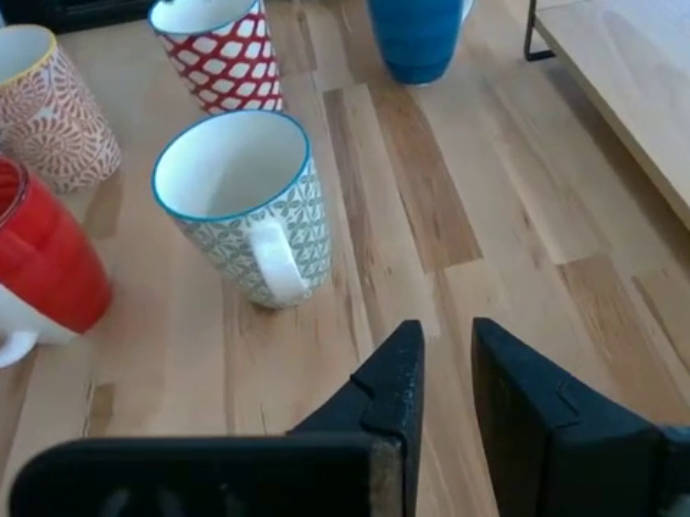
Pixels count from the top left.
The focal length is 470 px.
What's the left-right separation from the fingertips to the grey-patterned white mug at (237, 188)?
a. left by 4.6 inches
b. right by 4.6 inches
a. left by 4.6 inches
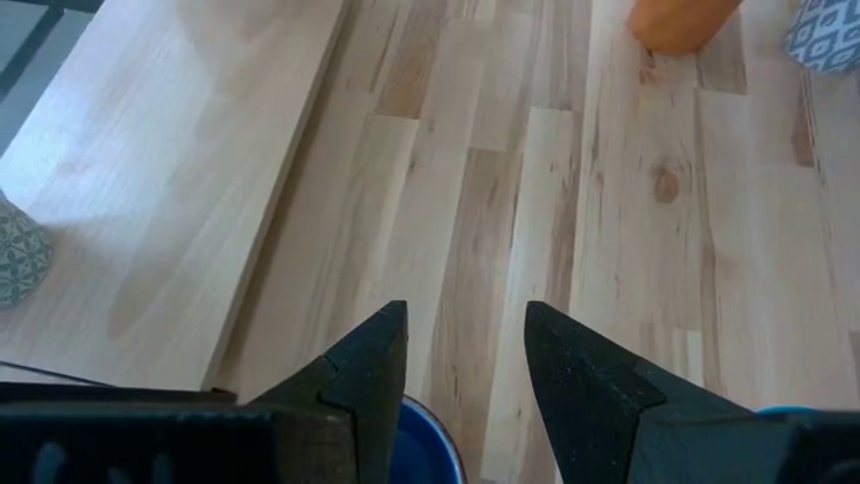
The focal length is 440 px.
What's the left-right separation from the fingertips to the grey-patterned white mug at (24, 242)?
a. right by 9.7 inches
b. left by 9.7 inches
b. left by 9.7 inches
